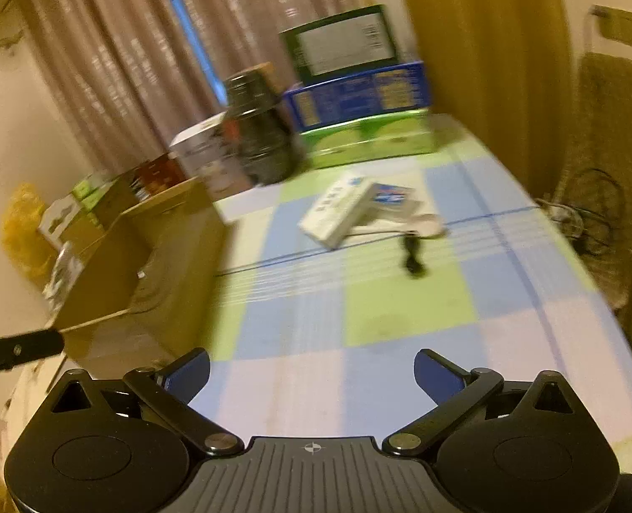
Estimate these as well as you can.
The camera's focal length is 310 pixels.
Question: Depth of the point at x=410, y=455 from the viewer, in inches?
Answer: 2.0 in.

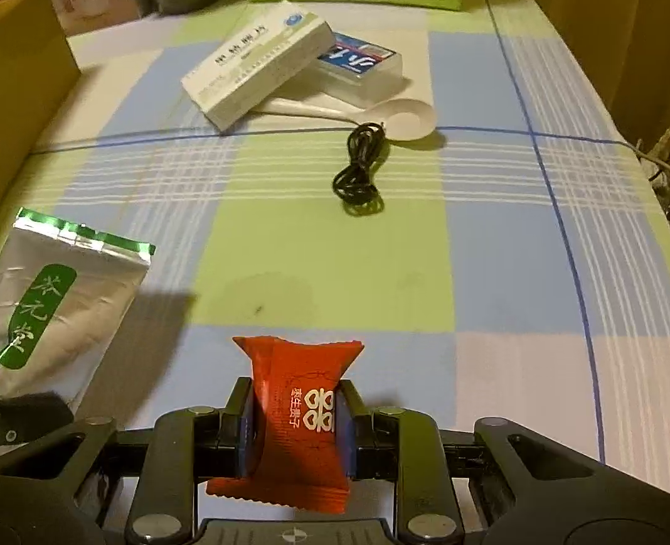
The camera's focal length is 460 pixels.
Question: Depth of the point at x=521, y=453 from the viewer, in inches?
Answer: 3.2 in.

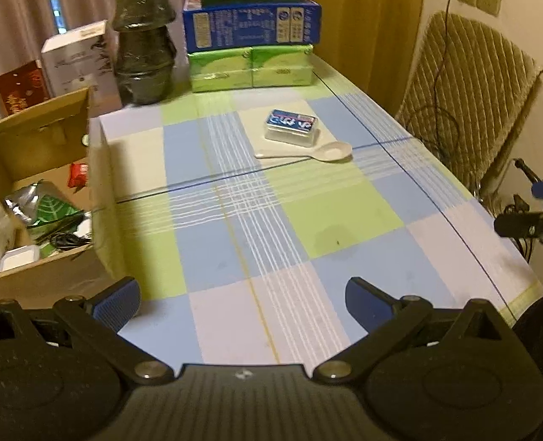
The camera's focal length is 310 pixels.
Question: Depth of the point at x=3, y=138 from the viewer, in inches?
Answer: 14.4 in.

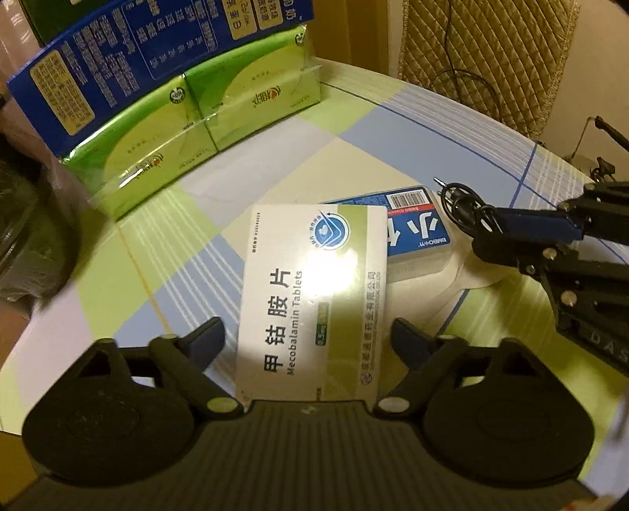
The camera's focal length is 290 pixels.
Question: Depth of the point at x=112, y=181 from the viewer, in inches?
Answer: 8.6 in.

